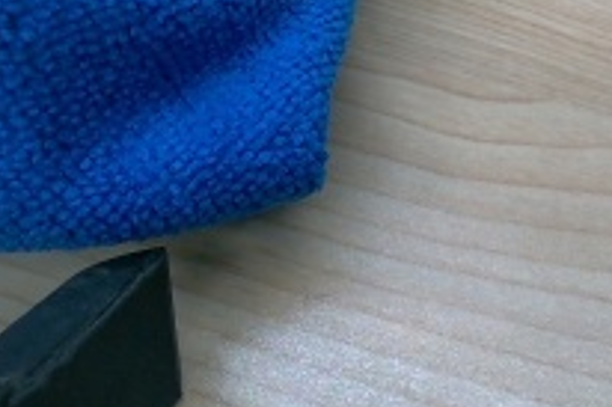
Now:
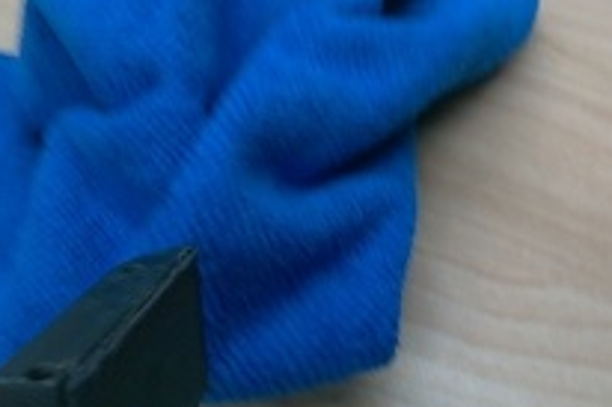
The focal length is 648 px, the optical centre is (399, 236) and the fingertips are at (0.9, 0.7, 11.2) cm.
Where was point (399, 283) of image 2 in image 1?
[328, 80]
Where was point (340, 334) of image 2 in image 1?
[239, 142]
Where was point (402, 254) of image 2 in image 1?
[331, 41]
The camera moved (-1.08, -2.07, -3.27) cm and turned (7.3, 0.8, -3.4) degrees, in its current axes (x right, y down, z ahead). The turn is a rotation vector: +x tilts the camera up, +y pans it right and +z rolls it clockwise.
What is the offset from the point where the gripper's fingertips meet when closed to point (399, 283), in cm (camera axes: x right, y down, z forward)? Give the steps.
In image 1: (328, 80)
Lens distortion: small
Without the rotation = (328, 80) rotated by (-7.3, -0.8, 3.4) degrees = (327, 161)
Disparity in y = 161 − 283 = -122 px
Pixels from centre = 161 − 236 = -75 px
Depth = (focal length × move down − pixels from centre × move ahead) / disparity = (648 × (-2.07) − (-75) × (-3.27)) / (-122) = (-1341.36 − 245.25) / (-122) = -1586.61 / (-122) = 13.0 cm
Right of the camera = (x − centre x) × depth / focal length = (399 − 399) × 13.0 / 648 = 0.0 cm
Down from the camera = (y − centre y) × depth / focal length = (283 − 236) × 13.0 / 648 = 0.9 cm
From the fingertips = (right, down, depth) − fingertips = (0.0, 0.9, 13.0) − (0.9, 0.7, 11.2) = (-0.9, 0.2, 1.8) cm
Would the fingertips close on that exact spot? no
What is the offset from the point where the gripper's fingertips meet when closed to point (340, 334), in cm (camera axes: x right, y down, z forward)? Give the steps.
In image 1: (239, 142)
Lens distortion: small
Without the rotation = (239, 142) rotated by (-7.3, -0.8, 3.4) degrees = (235, 216)
Disparity in y = 216 − 334 = -118 px
Pixels from centre = 216 − 236 = -20 px
Depth = (focal length × move down − pixels from centre × move ahead) / disparity = (648 × (-2.07) − (-20) × (-3.27)) / (-118) = (-1341.36 − 65.4) / (-118) = -1406.76 / (-118) = 11.9 cm
Right of the camera = (x − centre x) × depth / focal length = (340 − 399) × 11.9 / 648 = -1.1 cm
Down from the camera = (y − centre y) × depth / focal length = (334 − 236) × 11.9 / 648 = 1.8 cm
From the fingertips = (right, down, depth) − fingertips = (-1.1, 1.8, 11.9) − (0.9, 0.7, 11.2) = (-2.0, 1.1, 0.7) cm
Would the fingertips close on that exact spot? maybe
